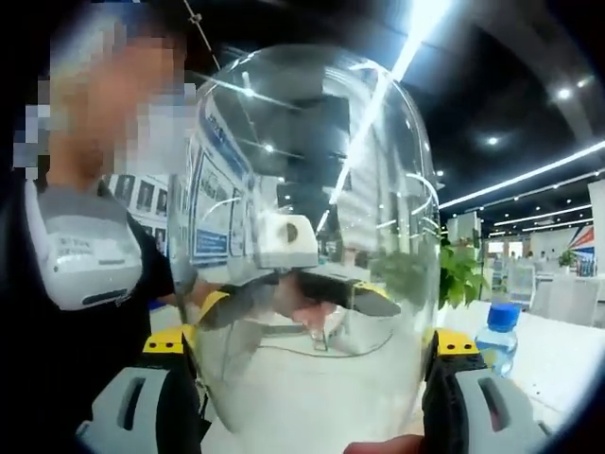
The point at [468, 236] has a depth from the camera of 345.7 cm.
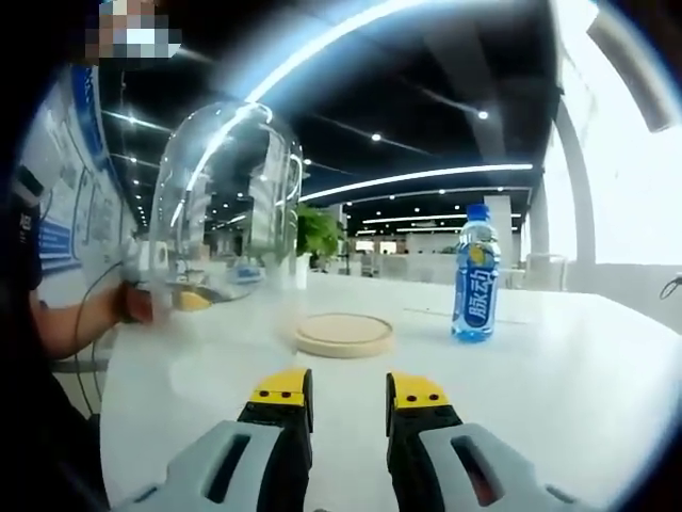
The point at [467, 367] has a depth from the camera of 21.7 cm.
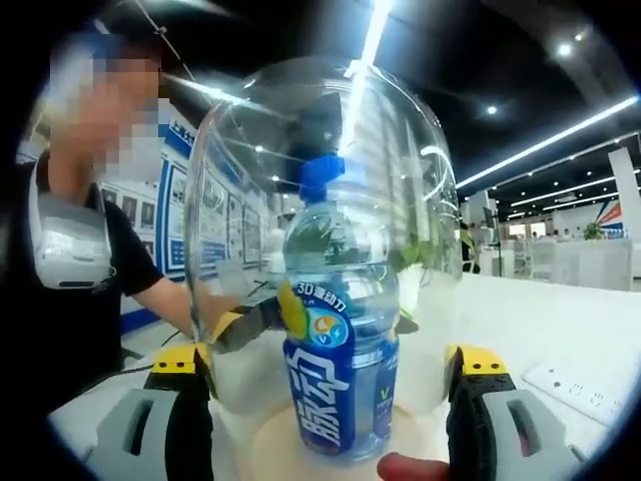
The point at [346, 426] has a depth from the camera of 8.8 cm.
